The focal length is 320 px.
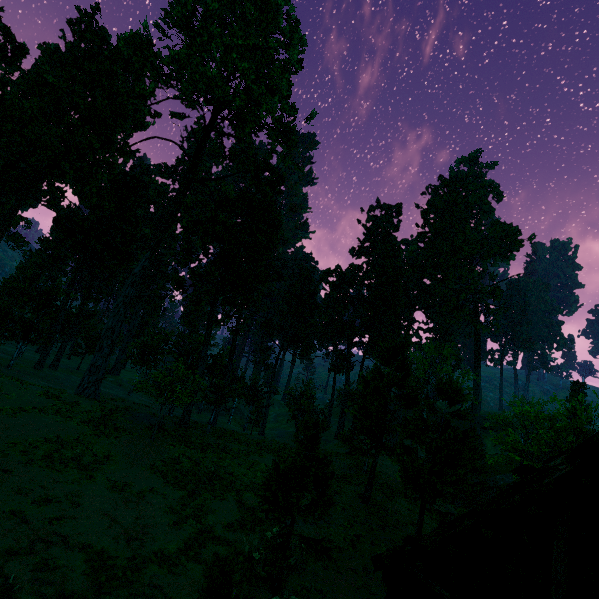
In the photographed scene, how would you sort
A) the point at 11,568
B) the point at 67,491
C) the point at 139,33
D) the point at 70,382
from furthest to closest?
1. the point at 70,382
2. the point at 139,33
3. the point at 67,491
4. the point at 11,568

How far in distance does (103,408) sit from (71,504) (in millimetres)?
13409

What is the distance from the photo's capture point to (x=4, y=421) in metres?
19.5

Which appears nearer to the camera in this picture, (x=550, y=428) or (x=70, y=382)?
(x=550, y=428)

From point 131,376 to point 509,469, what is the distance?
51173 millimetres

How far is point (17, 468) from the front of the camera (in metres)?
15.4

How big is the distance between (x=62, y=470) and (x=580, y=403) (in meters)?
57.1

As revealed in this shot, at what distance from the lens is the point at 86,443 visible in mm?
19102

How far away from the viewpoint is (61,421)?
21.3 metres

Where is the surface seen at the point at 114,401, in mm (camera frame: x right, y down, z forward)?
(-17737, 9774, 30607)

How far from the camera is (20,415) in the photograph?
20.7m

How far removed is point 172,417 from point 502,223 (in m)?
54.1

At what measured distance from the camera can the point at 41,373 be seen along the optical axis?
31003 mm

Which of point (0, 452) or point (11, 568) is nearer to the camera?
point (11, 568)

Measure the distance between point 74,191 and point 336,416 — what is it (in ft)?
184

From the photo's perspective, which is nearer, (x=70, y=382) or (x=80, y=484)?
(x=80, y=484)

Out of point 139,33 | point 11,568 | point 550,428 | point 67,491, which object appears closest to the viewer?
point 11,568

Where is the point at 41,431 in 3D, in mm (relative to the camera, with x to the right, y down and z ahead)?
(-15783, 8074, 19580)

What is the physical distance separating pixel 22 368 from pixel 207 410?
2364cm

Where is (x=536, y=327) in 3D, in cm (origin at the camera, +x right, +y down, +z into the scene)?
(5759, 685, 7641)

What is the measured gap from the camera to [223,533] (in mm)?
14141

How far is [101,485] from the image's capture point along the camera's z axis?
51.7 ft

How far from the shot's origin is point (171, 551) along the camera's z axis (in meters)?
12.1
